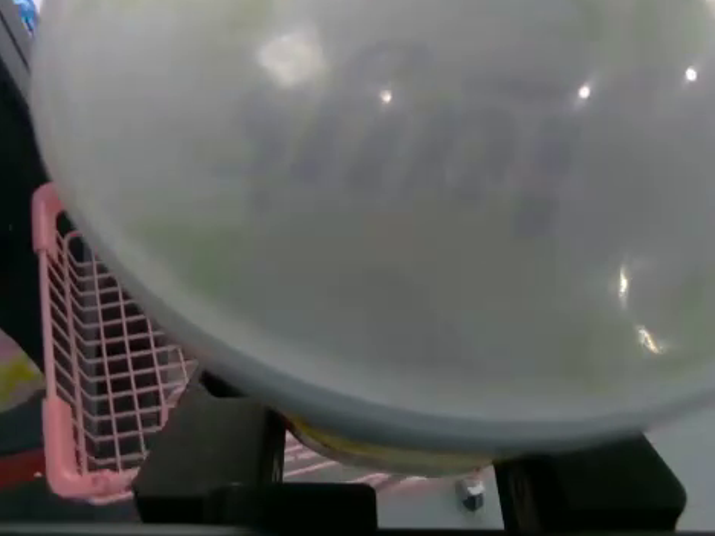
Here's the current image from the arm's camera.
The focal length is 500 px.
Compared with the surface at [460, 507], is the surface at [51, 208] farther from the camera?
No
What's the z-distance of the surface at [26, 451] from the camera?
553 mm
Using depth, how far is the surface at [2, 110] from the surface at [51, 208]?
111 mm
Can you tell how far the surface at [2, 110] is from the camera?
484 mm
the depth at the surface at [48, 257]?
456 mm
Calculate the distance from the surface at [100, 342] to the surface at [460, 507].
882 mm
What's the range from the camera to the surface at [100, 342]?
501 mm
